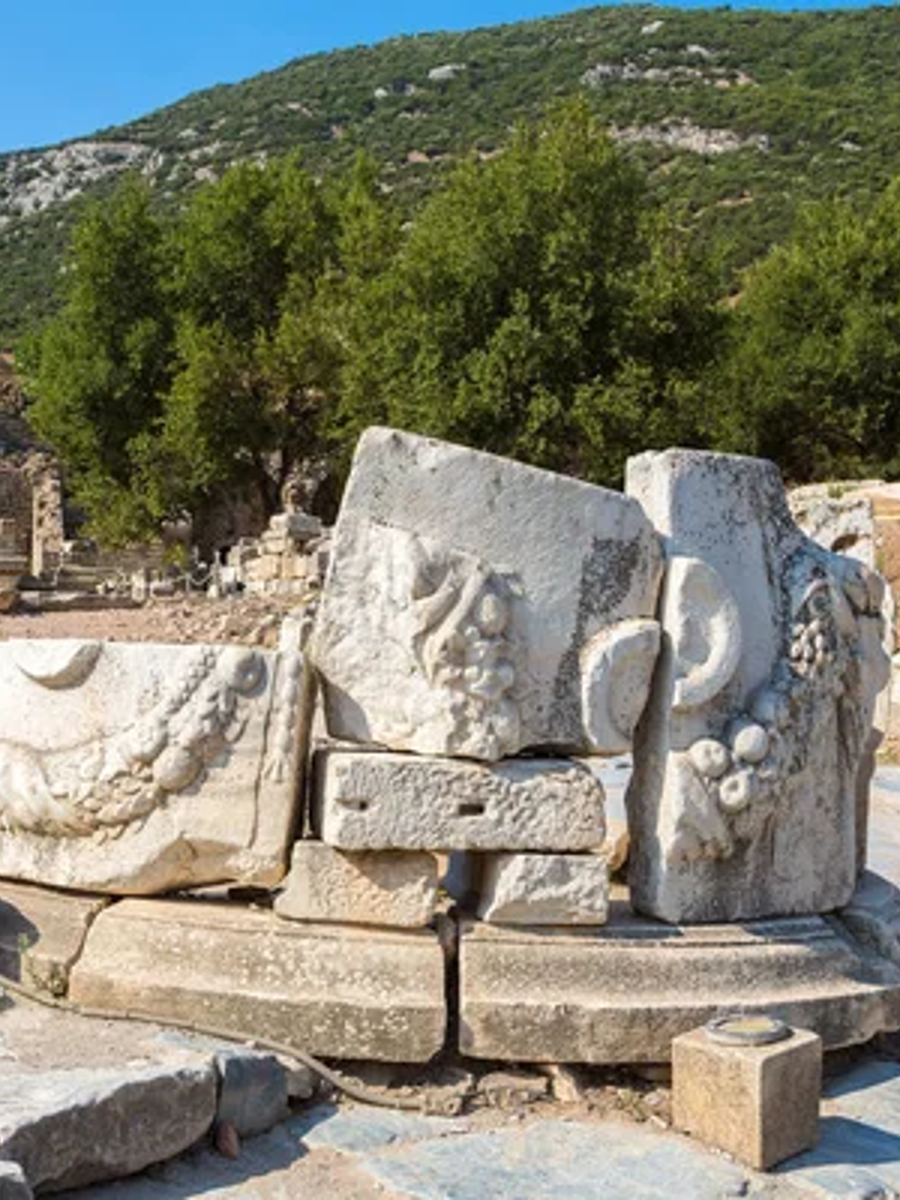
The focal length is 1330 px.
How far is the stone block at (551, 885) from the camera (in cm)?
319.9
